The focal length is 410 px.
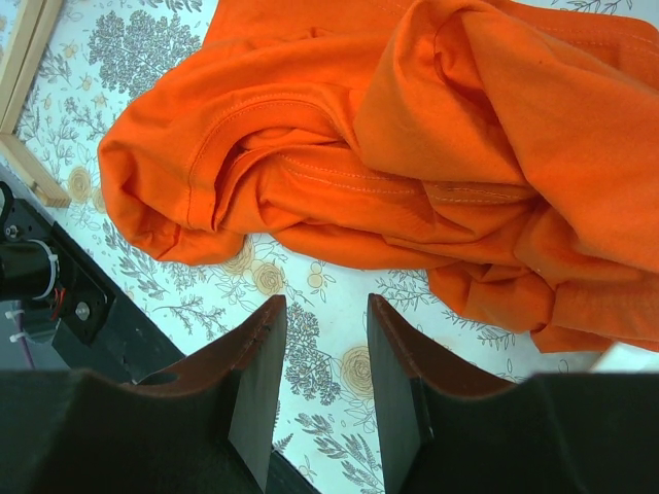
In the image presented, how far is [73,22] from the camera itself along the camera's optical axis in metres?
0.422

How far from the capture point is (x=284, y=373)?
33.0 centimetres

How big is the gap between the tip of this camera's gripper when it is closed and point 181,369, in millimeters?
76

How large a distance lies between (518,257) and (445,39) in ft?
0.352

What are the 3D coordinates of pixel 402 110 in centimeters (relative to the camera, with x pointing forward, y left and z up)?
(18.1, -3.2, 6.3)

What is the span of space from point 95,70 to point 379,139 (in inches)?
14.04

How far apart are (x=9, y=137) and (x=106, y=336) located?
0.863 feet

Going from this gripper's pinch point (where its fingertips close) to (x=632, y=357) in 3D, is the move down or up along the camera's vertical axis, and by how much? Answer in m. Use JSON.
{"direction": "down", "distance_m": 0.023}

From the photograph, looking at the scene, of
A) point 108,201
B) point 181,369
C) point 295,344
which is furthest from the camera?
point 295,344

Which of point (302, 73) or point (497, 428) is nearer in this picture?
point (497, 428)

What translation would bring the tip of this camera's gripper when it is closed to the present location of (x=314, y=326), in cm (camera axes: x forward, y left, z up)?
(16.7, 1.1, -4.0)

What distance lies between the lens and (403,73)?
17.0 cm

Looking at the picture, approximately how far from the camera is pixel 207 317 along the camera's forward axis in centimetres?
36.1

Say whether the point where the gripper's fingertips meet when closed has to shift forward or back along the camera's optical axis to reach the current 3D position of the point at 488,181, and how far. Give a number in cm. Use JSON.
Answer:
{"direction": "forward", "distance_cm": 3.2}

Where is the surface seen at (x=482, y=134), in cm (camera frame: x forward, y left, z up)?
(17.9, -6.8, 5.2)

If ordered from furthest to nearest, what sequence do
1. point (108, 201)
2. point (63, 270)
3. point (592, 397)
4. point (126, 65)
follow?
point (63, 270)
point (126, 65)
point (108, 201)
point (592, 397)

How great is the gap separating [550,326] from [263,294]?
21.4 centimetres

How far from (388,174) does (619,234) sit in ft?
0.444

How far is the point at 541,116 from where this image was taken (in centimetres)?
15.6

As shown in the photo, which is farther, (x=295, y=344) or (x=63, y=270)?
(x=63, y=270)

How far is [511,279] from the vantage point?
0.221 m

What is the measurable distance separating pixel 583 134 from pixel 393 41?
8.3 cm

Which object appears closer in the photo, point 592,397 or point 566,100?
point 592,397

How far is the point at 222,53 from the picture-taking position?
0.274 m

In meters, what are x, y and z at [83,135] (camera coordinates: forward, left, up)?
(0.422, 0.260, 0.123)

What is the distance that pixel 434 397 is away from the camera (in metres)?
0.056

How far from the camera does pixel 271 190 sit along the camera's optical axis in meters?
0.290
